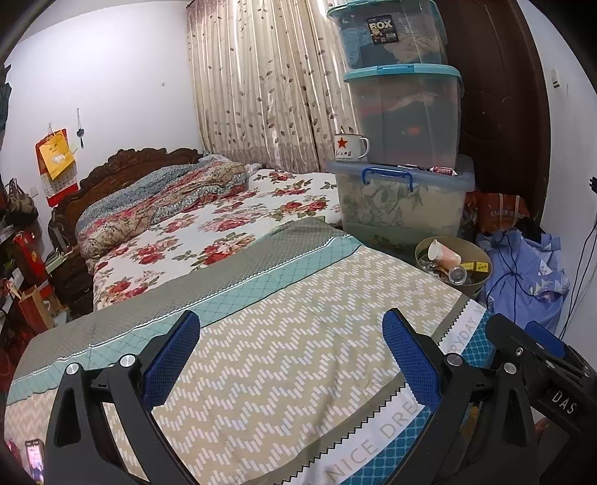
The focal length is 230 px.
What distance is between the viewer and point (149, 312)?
426mm

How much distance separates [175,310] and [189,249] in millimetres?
496

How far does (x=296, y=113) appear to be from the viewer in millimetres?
1355

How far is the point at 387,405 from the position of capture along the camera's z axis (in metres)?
0.213

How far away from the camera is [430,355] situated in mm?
69

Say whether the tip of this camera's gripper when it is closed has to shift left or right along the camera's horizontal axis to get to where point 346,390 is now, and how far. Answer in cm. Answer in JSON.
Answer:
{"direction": "right", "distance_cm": 6.8}

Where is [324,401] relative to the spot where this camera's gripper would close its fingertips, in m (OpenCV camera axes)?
(0.039, 0.150, 0.104)

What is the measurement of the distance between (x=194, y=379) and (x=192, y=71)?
282.6cm

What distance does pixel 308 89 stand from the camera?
1.199 metres

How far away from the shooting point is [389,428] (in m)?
0.185

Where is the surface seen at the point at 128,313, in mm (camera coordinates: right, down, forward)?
(-391, 150, 426)

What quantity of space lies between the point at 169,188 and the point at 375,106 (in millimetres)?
1617

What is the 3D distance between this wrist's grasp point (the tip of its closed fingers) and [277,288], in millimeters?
335

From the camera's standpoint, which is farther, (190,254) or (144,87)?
(144,87)

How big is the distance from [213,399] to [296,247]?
441mm

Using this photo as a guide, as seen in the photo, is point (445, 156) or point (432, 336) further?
point (445, 156)

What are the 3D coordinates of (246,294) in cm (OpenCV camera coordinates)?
(-9.6, 8.9, 45.7)

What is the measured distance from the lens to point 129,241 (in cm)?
110.0

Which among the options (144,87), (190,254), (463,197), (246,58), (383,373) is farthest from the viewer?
(144,87)

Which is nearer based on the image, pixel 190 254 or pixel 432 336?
pixel 432 336

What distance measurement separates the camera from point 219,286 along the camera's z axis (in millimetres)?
497

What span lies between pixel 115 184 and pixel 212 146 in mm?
1091

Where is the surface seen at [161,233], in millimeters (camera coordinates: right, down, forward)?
(-735, -94, 1124)

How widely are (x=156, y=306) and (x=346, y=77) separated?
0.805m

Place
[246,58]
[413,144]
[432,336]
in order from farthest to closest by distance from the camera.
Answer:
[246,58]
[413,144]
[432,336]

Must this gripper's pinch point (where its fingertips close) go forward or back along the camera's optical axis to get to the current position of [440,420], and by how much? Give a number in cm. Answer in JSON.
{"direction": "back", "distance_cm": 9.2}

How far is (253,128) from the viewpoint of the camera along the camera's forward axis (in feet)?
5.368
